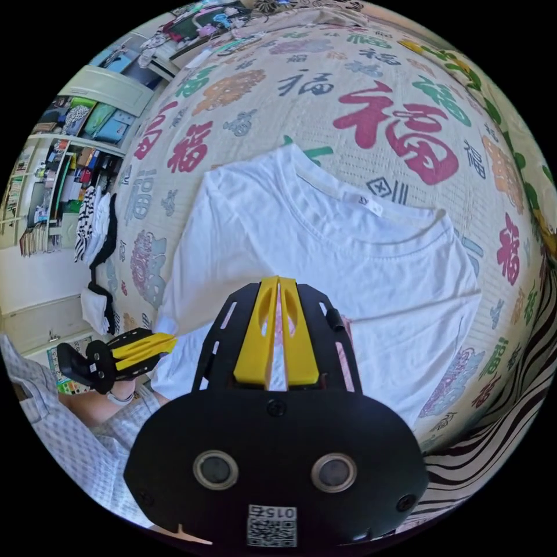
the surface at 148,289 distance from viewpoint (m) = 0.303
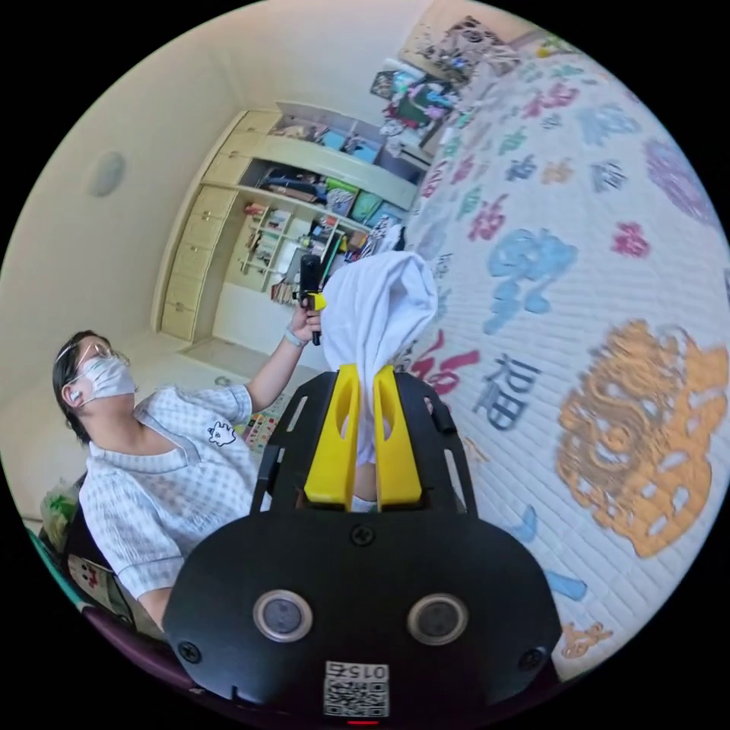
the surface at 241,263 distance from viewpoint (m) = 2.266
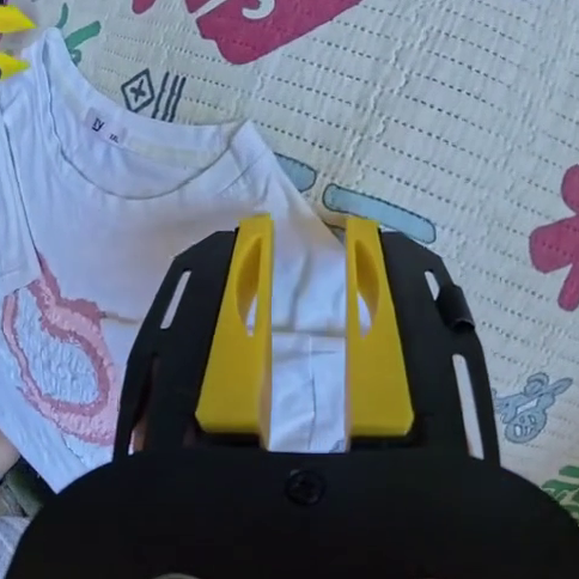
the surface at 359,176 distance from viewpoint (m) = 0.161
